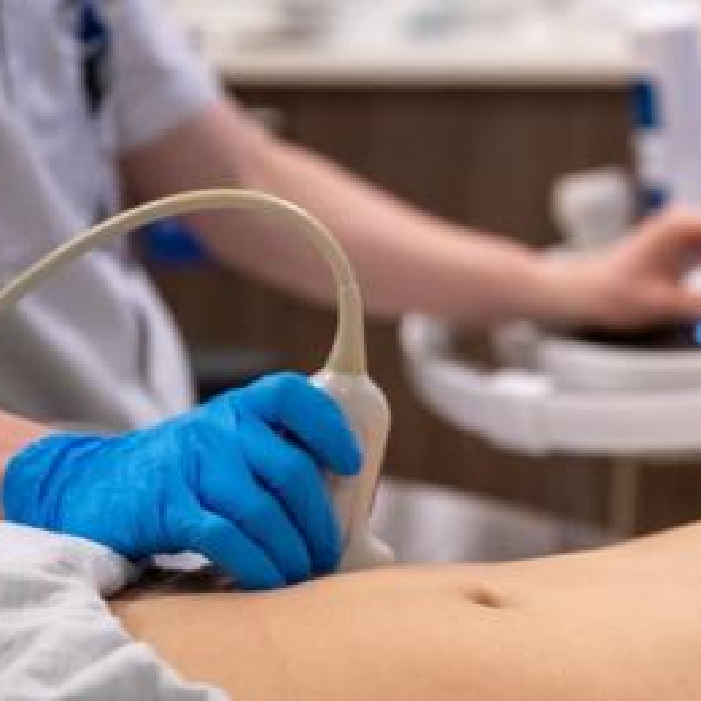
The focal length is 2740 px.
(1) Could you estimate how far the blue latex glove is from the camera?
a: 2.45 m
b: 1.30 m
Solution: b
